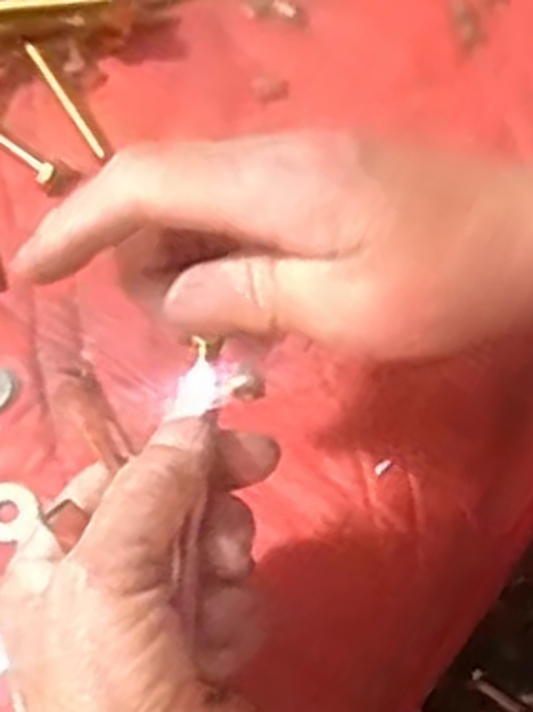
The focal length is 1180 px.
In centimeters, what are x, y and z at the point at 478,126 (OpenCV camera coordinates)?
(8.9, -9.5, 49.8)

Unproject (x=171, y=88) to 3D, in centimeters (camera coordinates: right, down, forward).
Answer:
(-3.8, -11.0, 51.7)

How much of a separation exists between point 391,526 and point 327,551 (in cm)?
2.5

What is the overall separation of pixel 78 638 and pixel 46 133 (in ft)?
0.926

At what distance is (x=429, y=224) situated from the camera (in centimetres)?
30.8

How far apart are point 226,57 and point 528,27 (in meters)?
0.129

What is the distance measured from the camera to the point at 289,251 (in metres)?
0.316

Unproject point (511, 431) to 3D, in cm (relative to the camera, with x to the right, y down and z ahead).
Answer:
(9.6, 3.0, 45.8)

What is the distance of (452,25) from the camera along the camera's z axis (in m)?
0.520

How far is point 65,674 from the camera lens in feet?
0.926

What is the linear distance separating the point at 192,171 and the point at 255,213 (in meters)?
0.019

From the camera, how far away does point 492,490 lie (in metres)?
0.453

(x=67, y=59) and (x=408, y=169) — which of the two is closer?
(x=408, y=169)

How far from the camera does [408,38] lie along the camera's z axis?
52.2 cm

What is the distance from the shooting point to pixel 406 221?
12.11 inches

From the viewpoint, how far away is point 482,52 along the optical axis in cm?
51.2

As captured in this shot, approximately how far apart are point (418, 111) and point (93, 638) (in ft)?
0.979

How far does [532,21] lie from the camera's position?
20.13 inches

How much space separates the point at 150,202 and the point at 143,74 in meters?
0.225
